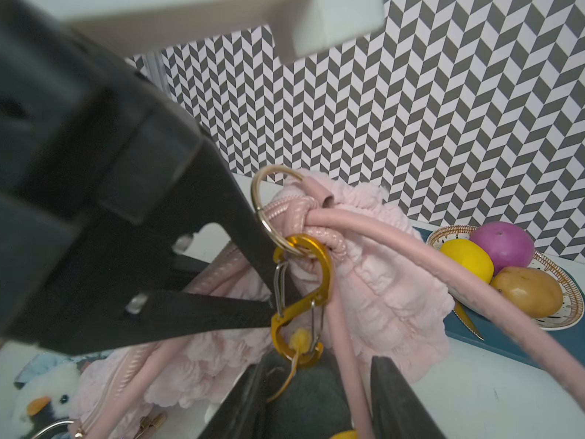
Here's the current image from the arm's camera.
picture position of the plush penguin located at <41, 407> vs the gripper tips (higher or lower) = lower
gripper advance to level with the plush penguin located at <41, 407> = 68 mm
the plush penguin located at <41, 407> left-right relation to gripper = left
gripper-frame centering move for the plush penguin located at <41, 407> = 236 mm left / 152 mm down
